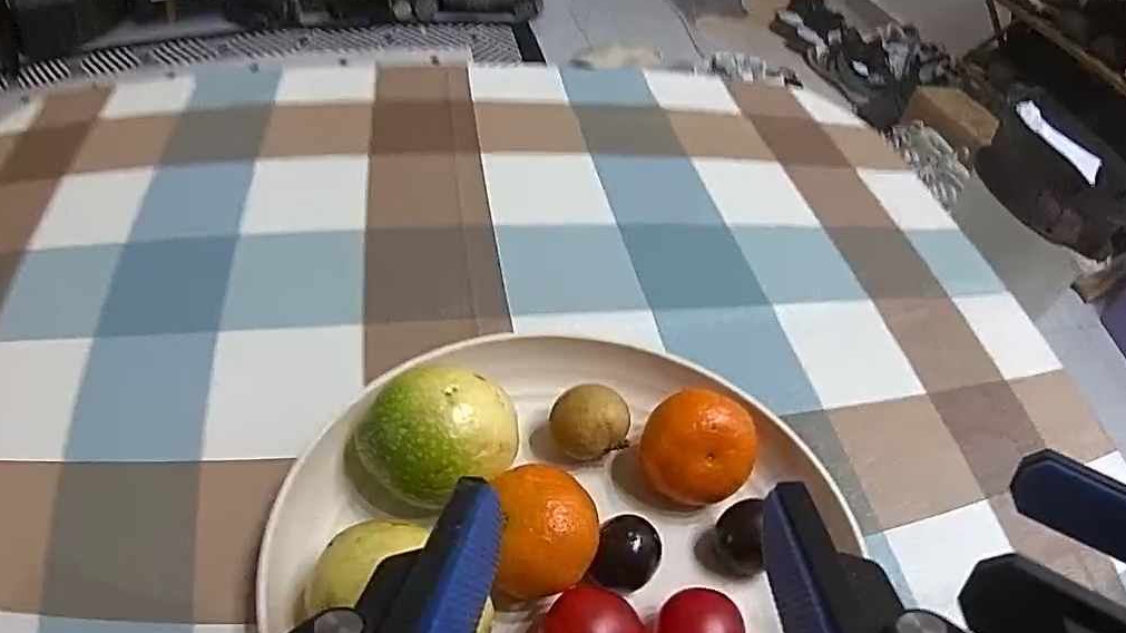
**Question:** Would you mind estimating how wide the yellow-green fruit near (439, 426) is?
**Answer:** 4.5 cm

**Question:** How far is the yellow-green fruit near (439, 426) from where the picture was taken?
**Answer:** 19.6 cm

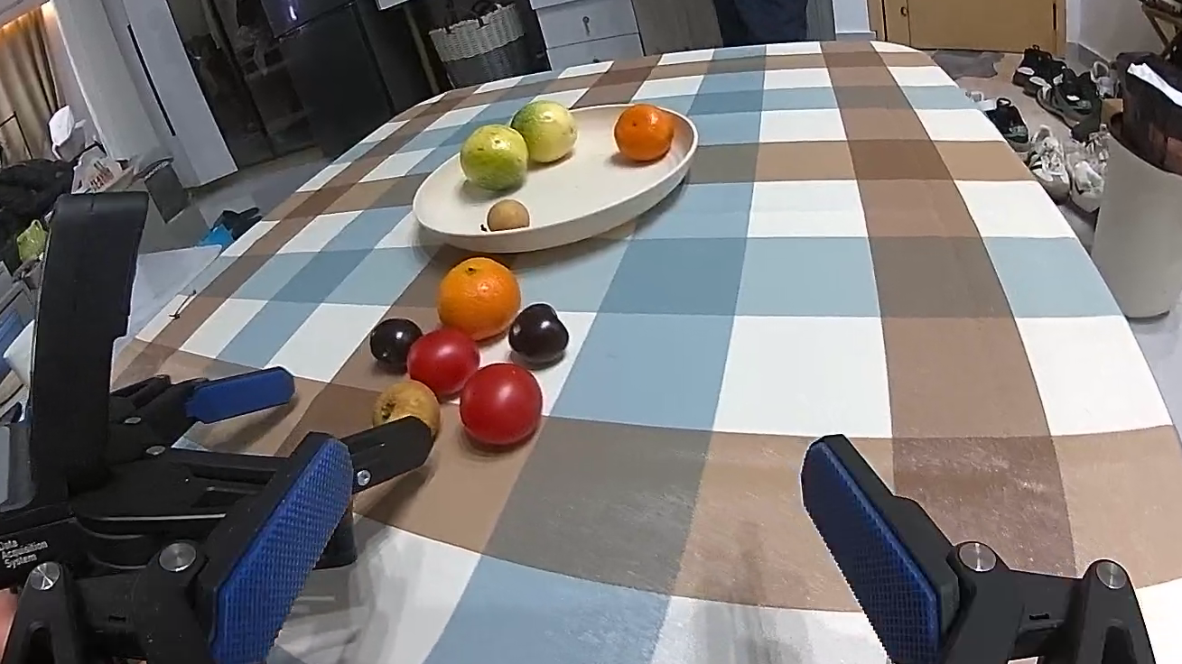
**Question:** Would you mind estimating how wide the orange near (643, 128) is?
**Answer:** 4.0 cm

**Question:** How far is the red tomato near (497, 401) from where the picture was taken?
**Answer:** 19.6 cm

